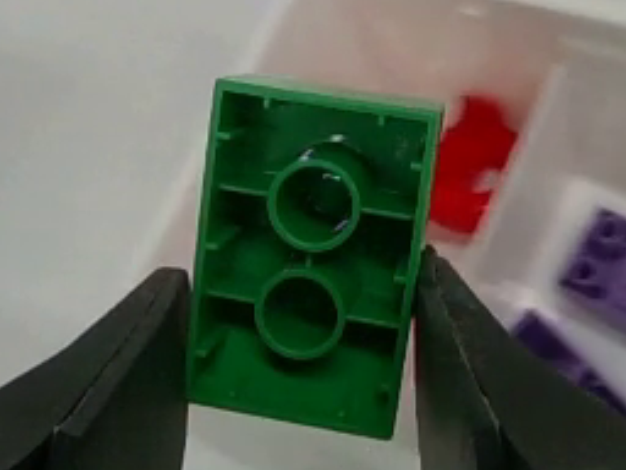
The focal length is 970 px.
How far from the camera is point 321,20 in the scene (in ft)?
1.056

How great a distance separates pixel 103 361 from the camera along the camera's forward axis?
10.4 cm

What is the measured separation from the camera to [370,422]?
13.9 centimetres

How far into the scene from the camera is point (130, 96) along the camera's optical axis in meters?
0.434

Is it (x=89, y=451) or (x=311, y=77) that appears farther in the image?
(x=311, y=77)

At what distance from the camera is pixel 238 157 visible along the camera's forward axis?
14.1 cm

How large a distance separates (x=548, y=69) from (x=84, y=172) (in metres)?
0.219

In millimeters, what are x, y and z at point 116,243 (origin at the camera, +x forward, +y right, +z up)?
(410, -82, -3)

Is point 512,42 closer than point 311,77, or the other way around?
point 512,42

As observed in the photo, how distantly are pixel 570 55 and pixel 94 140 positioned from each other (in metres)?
0.229

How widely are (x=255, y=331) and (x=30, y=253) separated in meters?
0.305

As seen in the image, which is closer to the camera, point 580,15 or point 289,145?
point 289,145

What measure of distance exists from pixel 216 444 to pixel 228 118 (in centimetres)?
24.5

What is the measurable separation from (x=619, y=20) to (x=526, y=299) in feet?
0.359

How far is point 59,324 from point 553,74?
22.9 centimetres

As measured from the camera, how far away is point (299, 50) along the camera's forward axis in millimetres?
318

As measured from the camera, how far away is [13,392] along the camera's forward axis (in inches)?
3.82

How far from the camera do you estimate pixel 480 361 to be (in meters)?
0.101

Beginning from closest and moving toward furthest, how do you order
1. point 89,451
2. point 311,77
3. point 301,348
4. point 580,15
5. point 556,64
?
1. point 89,451
2. point 301,348
3. point 580,15
4. point 556,64
5. point 311,77

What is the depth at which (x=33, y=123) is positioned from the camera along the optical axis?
1.475 ft

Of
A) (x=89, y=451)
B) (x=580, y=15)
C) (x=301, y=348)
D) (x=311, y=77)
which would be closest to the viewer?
(x=89, y=451)

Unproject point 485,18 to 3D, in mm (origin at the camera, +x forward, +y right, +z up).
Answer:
(293, 53, 67)

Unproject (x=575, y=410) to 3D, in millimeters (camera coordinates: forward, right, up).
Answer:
(89, 24, -16)
